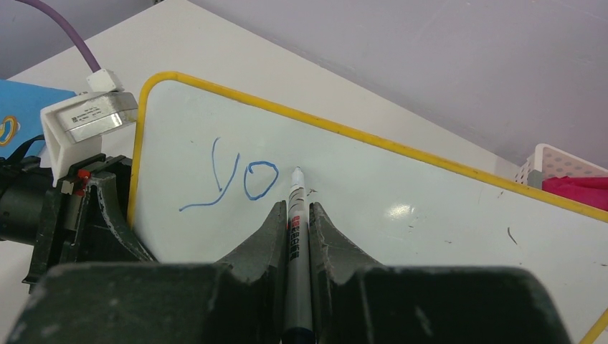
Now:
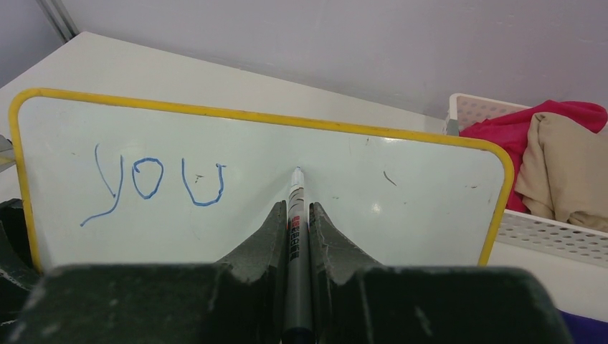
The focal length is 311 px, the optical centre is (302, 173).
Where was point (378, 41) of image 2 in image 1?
[470, 72]
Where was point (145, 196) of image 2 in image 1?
[252, 197]
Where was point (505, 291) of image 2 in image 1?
on the gripper
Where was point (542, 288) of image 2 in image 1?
on the gripper
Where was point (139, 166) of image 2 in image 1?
[254, 167]
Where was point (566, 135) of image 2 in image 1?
out of view
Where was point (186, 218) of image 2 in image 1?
hidden
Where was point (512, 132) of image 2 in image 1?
[595, 197]
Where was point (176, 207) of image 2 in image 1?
hidden
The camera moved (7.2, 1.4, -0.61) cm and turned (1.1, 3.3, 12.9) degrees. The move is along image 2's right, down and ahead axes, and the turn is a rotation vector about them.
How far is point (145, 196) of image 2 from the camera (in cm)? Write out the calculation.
Same point in image 1: (252, 197)
Lens distortion: small
Corrected for the turn = (252, 197) rotated by (-1.1, -3.3, -12.9) degrees = (241, 216)
Parallax in x = 241 - 145 = 96 px
Pixels from centre = 241 - 302 = -61 px
Depth = (focal length · move right - pixels from centre · move ahead) / parallax = (311 · 7.2 - (-61) · (-0.61)) / 96 = (2239.2 - 37.21) / 96 = 2201.99 / 96 = 22.9 cm
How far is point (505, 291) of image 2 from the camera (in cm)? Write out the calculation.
Same point in image 1: it moves with the camera, so can't triangulate
Estimated depth ≈ 3.2 cm
